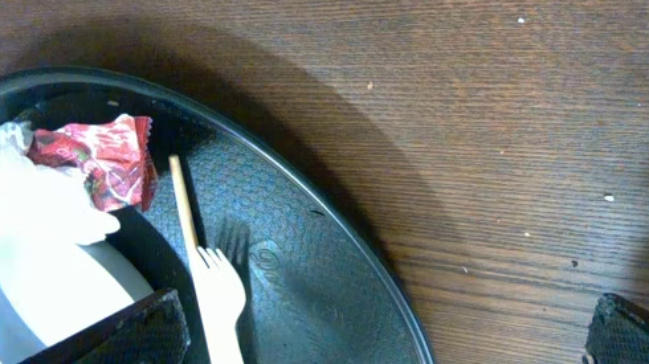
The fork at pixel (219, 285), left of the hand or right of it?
Left, as far as I can tell.
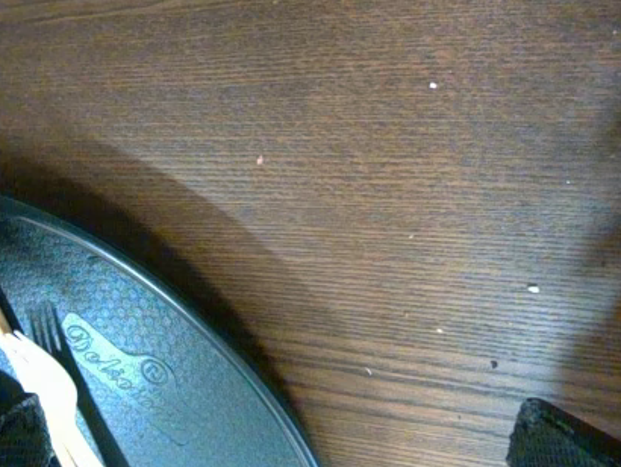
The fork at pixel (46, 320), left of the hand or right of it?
Left, as far as I can tell.
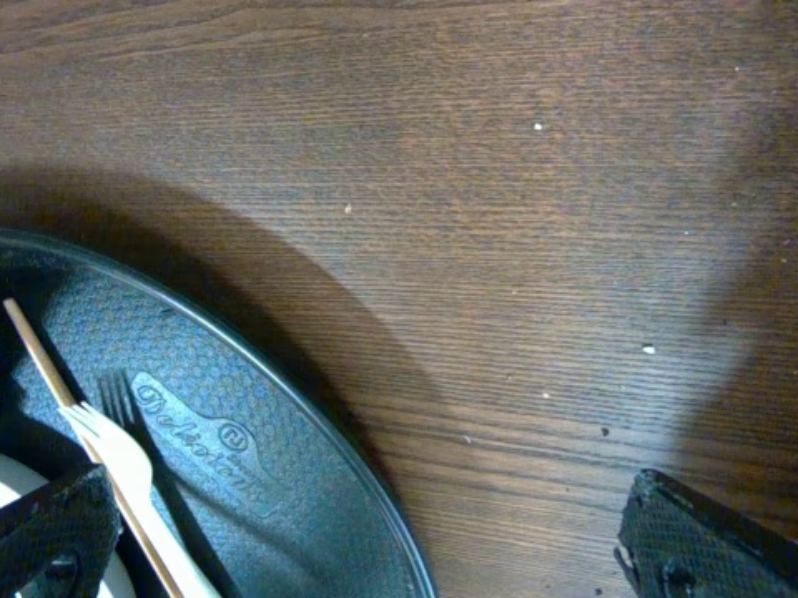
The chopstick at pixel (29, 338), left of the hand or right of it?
Left, as far as I can tell.
